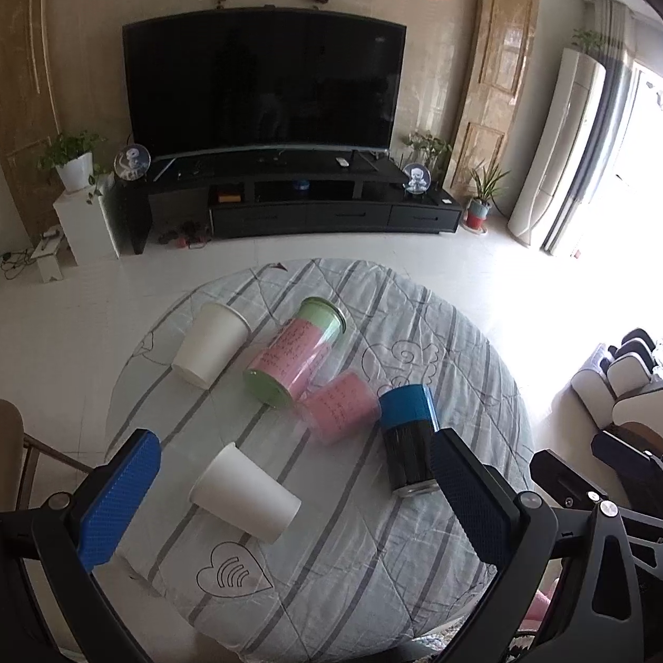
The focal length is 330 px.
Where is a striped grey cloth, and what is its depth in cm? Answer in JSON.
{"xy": [368, 570], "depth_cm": 25.5}
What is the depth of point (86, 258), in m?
1.593
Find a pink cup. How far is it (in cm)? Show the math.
Position in the image: (344, 406)
Edge pixels: (325, 386), (354, 430)
Size in pixels = √((354 − 325)² + (430 − 386)²) = 53 px
Real size ≈ 5.5 cm
Depth = focal length × real size ÷ size in pixels = 330 × 5.5 ÷ 53 = 34.2 cm
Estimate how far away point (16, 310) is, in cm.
138.3
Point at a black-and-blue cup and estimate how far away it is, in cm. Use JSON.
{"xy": [409, 418], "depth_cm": 30.8}
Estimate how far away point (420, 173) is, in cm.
166.1
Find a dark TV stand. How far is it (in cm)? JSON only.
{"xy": [362, 196], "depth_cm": 169.5}
